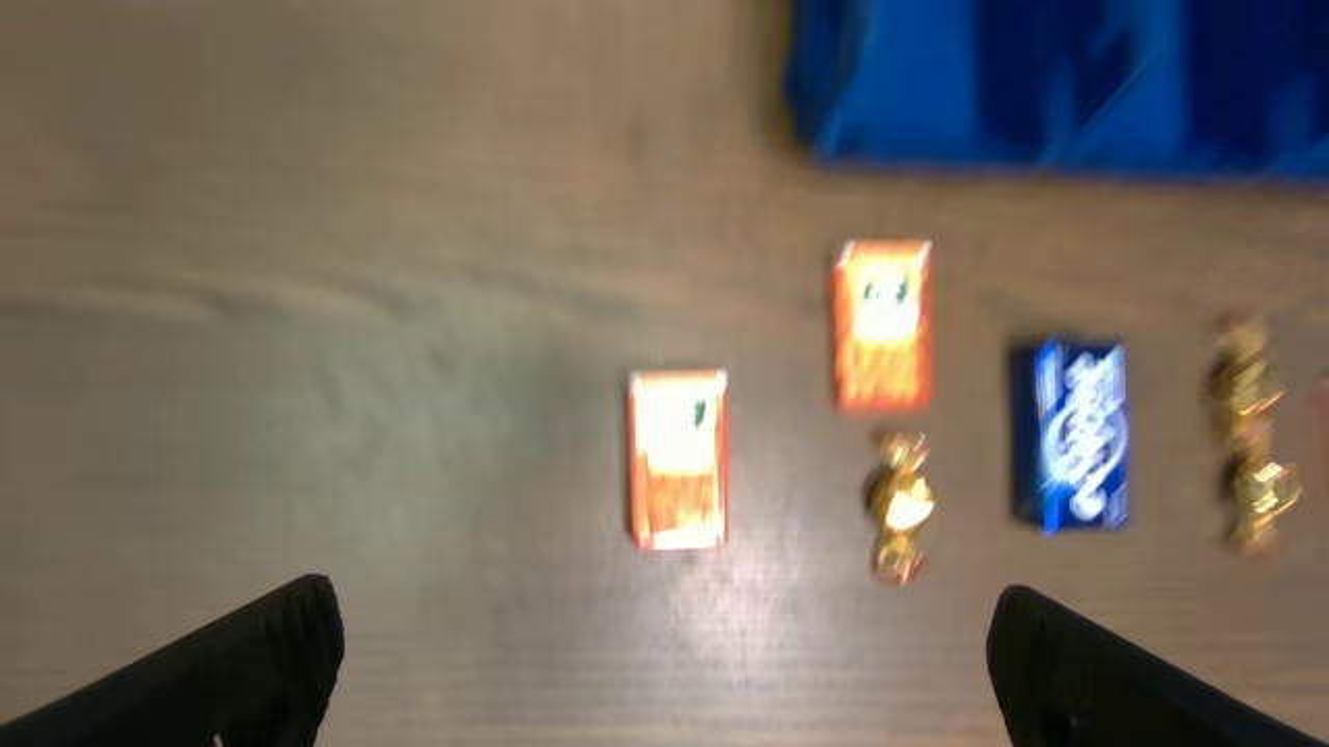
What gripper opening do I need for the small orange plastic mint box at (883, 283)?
A grasp on the small orange plastic mint box at (883, 283) requires a jaw opening of about 4.1 centimetres.
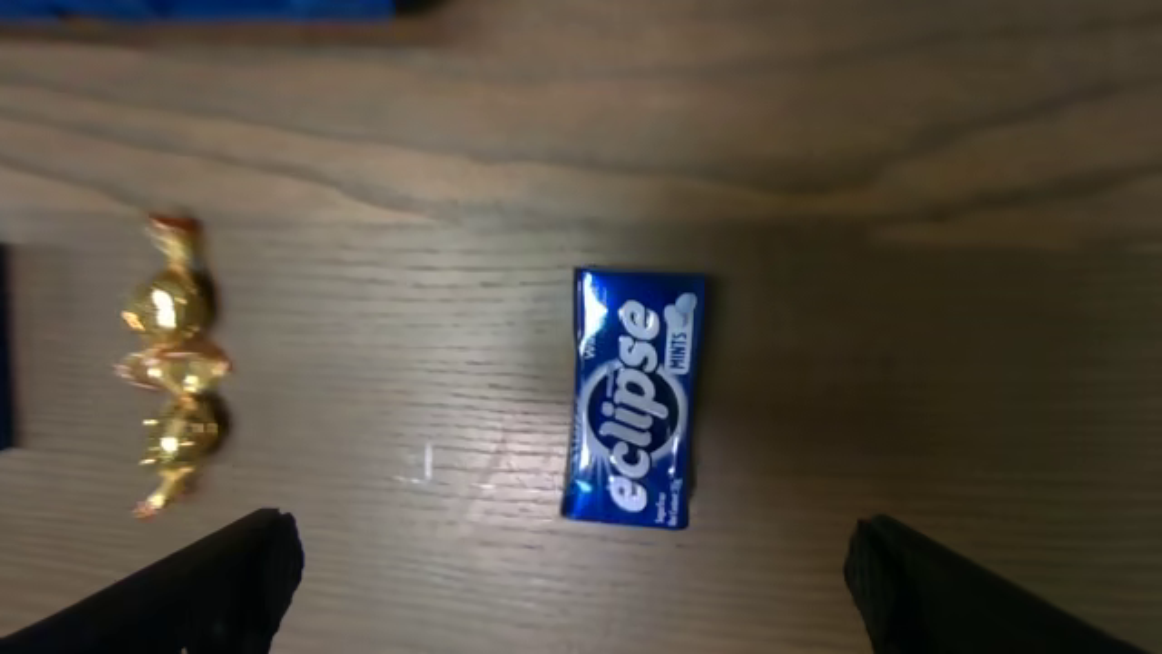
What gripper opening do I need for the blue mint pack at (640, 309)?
A grasp on the blue mint pack at (640, 309) requires a jaw opening of about 3.3 centimetres.
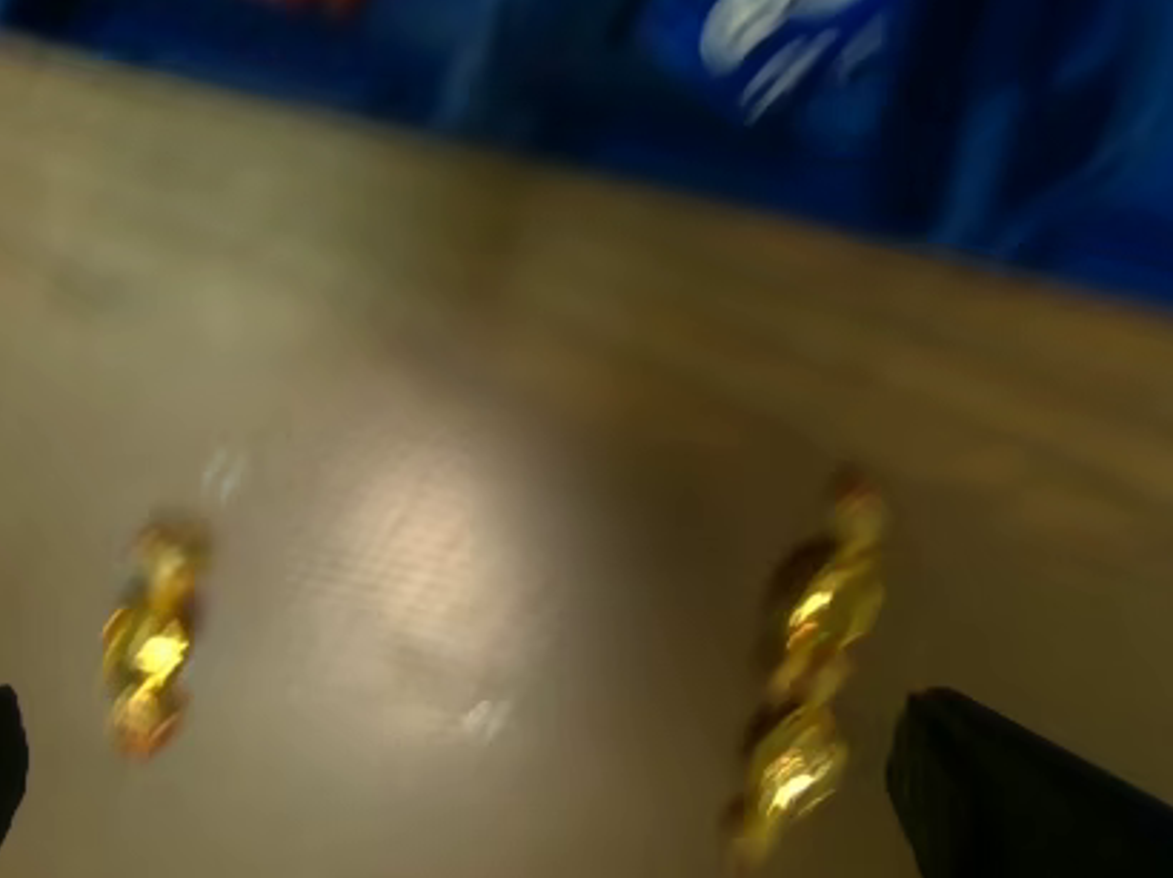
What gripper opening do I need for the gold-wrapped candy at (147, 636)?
A grasp on the gold-wrapped candy at (147, 636) requires a jaw opening of about 2.3 centimetres.
